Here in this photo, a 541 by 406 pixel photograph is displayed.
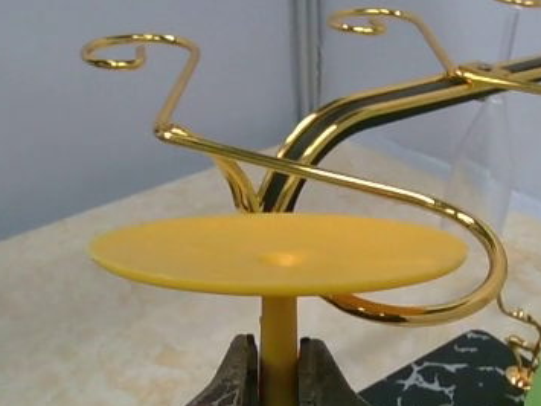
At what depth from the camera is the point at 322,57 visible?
99.9cm

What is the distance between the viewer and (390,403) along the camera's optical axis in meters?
0.442

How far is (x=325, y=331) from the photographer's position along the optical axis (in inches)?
21.72

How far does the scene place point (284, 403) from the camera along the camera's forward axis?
11.7cm

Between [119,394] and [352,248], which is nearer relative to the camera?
[352,248]

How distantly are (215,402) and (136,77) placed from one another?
0.805 meters

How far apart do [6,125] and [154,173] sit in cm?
21.8

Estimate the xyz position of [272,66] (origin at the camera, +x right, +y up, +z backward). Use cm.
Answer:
(0.4, 21.5, -98.4)

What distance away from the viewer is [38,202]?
0.836 metres

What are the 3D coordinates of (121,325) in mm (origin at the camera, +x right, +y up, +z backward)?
(-146, -120, -581)

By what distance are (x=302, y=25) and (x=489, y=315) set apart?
1.919ft

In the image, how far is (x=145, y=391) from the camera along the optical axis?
0.500 m

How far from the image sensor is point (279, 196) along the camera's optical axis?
24.4 cm

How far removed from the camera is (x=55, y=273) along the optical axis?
26.36 inches

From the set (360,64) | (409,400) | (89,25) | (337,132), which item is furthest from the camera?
(360,64)

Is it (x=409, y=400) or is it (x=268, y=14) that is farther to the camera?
(x=268, y=14)

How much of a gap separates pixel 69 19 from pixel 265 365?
0.755m

